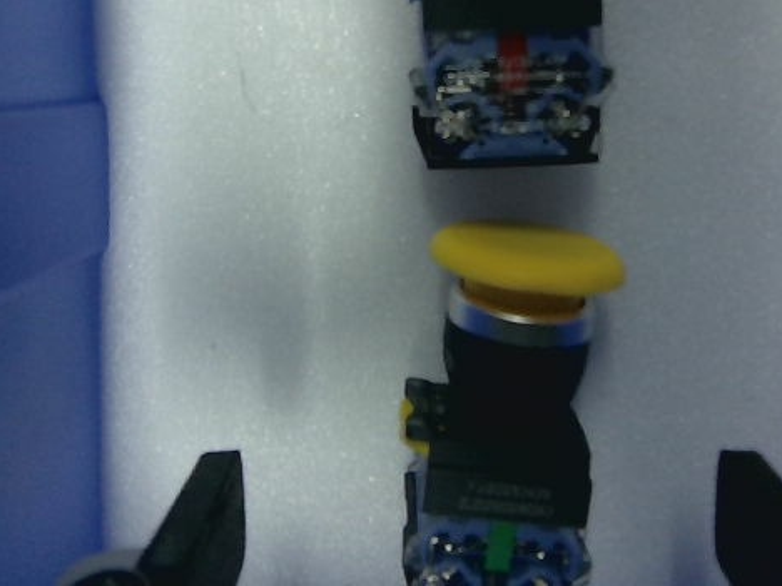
Measured sideways from the fingers, the position of the yellow button located at x=532, y=259 is 0.3 inches right.
Seen from the wrist camera, the yellow button located at x=532, y=259 sits off the gripper axis vertically, at 1.7 inches up.
